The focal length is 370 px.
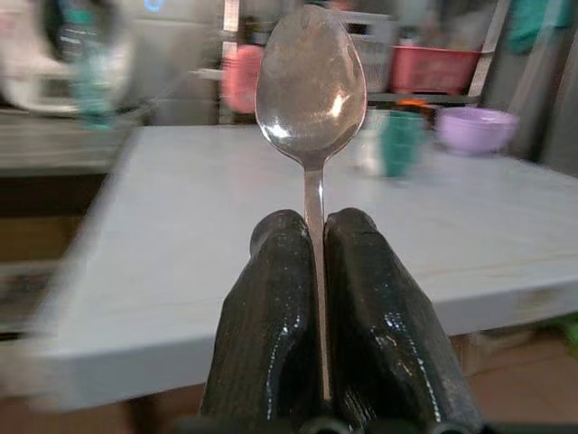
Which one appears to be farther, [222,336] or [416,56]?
[416,56]

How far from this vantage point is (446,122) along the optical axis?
2.521ft

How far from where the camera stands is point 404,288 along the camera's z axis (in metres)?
0.064

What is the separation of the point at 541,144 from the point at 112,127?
3.430ft

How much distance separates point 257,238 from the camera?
0.097m

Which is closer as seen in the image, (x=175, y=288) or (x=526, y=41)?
(x=175, y=288)

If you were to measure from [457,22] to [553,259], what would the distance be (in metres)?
0.938

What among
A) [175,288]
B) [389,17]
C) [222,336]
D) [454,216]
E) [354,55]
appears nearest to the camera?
[222,336]

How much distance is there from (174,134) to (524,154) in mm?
891

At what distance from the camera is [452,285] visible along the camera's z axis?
11.46 inches

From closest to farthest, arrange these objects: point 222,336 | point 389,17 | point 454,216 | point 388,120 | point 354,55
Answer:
point 222,336
point 354,55
point 454,216
point 388,120
point 389,17

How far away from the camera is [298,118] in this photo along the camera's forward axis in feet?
0.398

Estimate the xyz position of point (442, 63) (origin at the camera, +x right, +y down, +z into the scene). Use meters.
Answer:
(0.416, -0.397, 0.974)

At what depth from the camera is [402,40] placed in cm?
93.5

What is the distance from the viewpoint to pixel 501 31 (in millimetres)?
966

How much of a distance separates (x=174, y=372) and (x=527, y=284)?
28.3 cm

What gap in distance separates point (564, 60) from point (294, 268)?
1086 millimetres

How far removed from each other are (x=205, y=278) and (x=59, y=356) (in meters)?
0.105

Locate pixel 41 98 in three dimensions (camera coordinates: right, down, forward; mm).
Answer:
(-586, -268, 860)

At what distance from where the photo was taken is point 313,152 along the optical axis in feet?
0.395

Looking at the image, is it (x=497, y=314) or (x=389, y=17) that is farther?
(x=389, y=17)

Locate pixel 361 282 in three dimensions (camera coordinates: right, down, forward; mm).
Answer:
(13, 13, 64)

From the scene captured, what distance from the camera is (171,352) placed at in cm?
22.3
